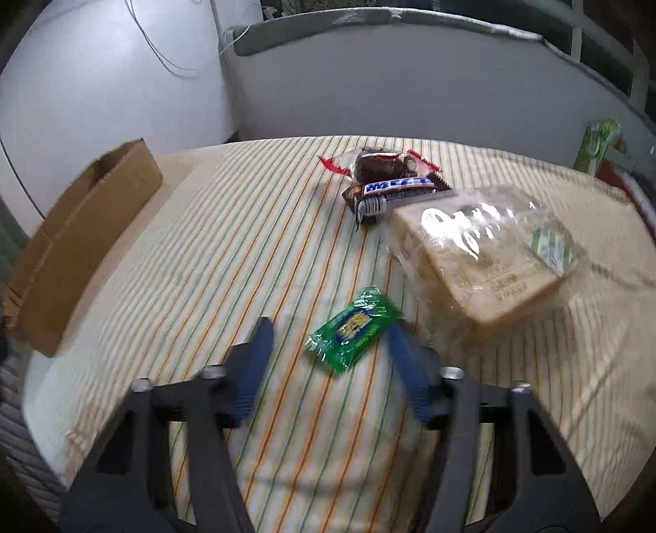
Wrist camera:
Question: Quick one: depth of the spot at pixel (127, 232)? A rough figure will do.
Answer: The spot at pixel (127, 232) sits about 8 inches away.

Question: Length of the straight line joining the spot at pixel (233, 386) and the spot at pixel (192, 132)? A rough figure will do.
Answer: They're about 24 inches apart.

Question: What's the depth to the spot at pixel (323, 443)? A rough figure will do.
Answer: Around 3 inches.

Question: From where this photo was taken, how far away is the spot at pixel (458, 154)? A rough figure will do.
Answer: Somewhere near 8 inches.

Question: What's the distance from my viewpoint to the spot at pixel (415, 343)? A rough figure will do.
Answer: Roughly 4 inches.

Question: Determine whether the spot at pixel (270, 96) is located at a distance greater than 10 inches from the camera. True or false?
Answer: True

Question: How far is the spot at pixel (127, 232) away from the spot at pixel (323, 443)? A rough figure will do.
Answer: approx 10 inches

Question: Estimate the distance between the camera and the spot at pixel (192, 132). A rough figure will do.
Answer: It's 19 inches away.

